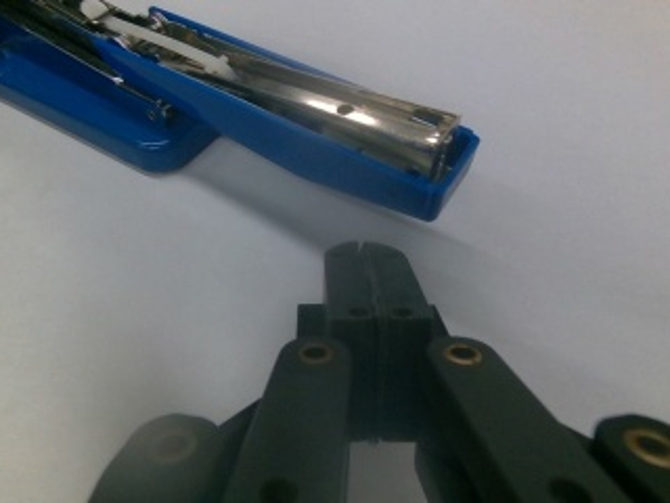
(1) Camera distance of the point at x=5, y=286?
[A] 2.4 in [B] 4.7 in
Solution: [B] 4.7 in
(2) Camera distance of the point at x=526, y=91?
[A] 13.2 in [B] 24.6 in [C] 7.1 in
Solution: [C] 7.1 in
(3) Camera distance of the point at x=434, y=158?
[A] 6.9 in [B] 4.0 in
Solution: [B] 4.0 in
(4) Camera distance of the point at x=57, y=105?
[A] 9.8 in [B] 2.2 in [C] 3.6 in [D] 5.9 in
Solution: [D] 5.9 in
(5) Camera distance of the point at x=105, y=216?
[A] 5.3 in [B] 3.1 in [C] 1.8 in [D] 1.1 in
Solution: [A] 5.3 in
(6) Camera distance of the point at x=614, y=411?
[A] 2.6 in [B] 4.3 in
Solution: [B] 4.3 in
